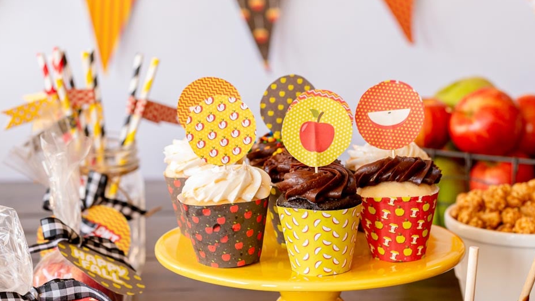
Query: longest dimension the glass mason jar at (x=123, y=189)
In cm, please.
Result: 13.8
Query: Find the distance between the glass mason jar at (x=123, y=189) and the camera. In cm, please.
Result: 112.7
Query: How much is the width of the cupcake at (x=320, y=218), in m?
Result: 0.059
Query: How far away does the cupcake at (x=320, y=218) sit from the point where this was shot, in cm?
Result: 84.5
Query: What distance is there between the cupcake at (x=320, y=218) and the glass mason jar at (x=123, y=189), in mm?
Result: 342
